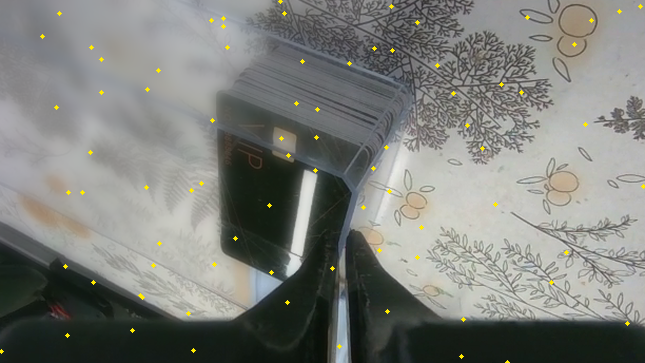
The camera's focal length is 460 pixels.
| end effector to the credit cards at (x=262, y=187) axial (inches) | 0.9 |
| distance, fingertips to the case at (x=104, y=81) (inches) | 6.7 |
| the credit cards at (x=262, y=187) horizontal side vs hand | left |
